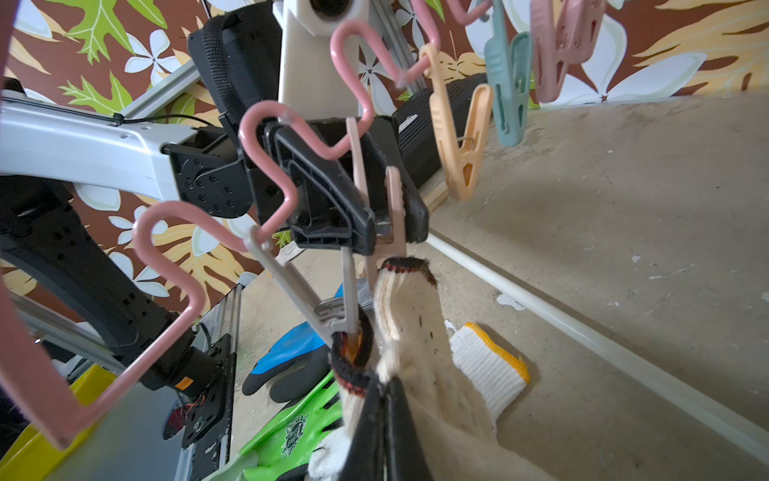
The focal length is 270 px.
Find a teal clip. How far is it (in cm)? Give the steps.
Pixel: (508, 61)
Edges: (486, 72), (530, 74)
Size in the image = √((530 − 486)² + (74 − 72)²) = 44 px
Physical size ≈ 2.6 cm
Depth = focal length × physical size / size in the image = 270 × 2.6 / 44 = 16.0 cm
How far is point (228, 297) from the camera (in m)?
0.74
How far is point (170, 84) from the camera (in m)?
0.56
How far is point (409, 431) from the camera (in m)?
0.07
